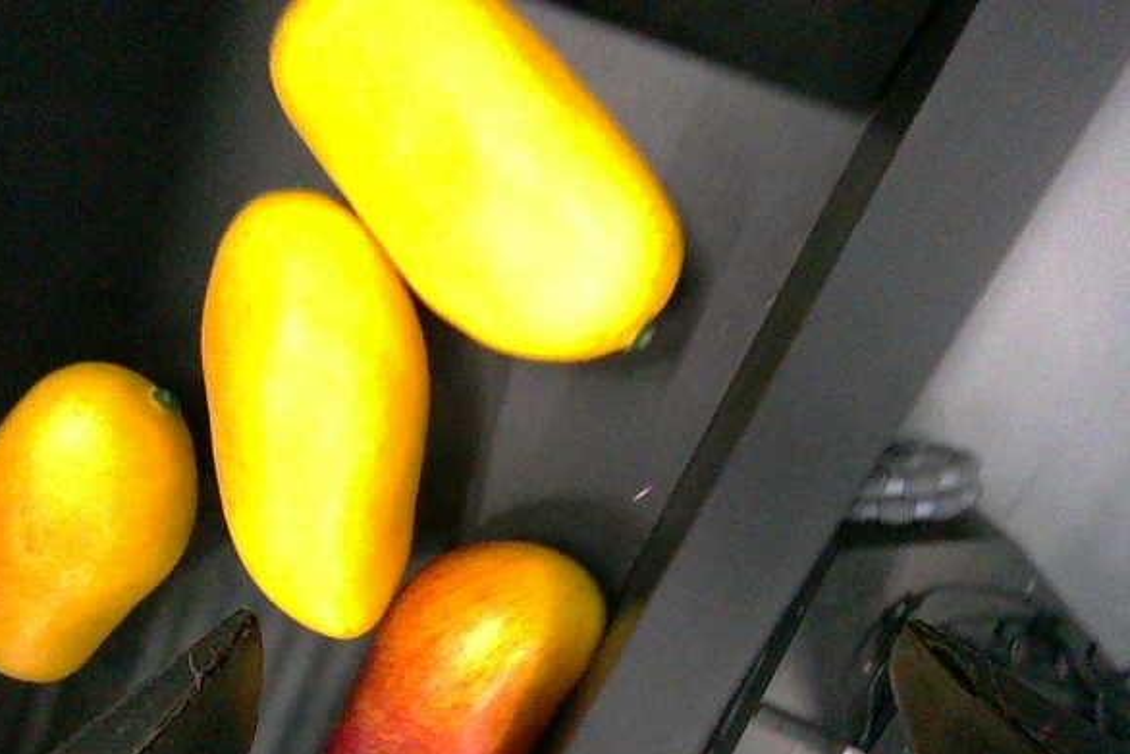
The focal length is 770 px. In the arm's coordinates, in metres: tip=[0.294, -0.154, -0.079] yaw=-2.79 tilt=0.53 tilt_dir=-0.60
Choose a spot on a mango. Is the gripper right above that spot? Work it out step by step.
Mango: pixel (317, 405)
Spot straight below the gripper: (659, 539)
Error right in the picture: about -0.085 m
Error up in the picture: about 0.029 m
Picture right, in the arm's axes = (cos(yaw), sin(yaw)) = (cos(-2.79), sin(-2.79)) = (-0.939, -0.344)
Picture up, in the arm's axes = (-sin(yaw), cos(yaw)) = (0.344, -0.939)
Move = error right * picture right + error up * picture up = -0.085 * (-0.939, -0.344) + 0.029 * (0.344, -0.939) = (0.090, 0.002) m
Goal = tip + move = (0.294, -0.154) + (0.090, 0.002) = (0.384, -0.152) m
Length of the move = sqrt(0.090^2 + 0.002^2) = 0.090 m
Lined up (within 0.02 m)? 0.090 >= 0.02, so no
